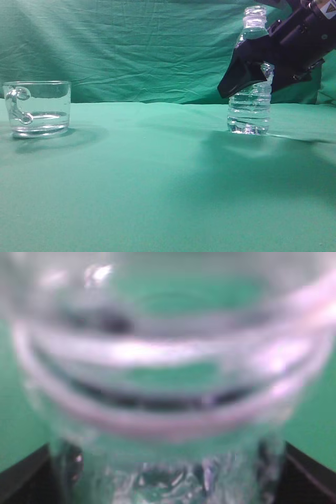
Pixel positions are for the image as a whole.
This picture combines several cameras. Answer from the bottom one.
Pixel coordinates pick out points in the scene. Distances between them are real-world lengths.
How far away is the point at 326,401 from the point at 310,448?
42 millimetres

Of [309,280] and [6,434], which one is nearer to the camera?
[6,434]

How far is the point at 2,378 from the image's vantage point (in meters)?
0.220

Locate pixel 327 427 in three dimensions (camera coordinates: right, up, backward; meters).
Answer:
(0.117, -0.044, -0.193)

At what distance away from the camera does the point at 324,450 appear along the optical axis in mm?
184

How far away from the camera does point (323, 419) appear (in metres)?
0.196

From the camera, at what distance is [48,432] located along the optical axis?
0.193m

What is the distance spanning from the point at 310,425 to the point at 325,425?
1.1cm

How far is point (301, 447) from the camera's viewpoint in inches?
7.33

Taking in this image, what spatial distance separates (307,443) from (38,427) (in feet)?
0.650

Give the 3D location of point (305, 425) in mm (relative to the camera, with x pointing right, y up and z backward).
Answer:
(102, -43, -194)

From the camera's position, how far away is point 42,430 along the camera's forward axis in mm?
194

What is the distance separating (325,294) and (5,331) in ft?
1.117

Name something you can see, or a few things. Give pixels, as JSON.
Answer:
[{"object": "blurred bottle", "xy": [168, 383]}]

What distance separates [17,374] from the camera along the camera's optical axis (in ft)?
0.726

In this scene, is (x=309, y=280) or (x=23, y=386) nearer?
(x=23, y=386)

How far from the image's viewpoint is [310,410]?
0.200 m
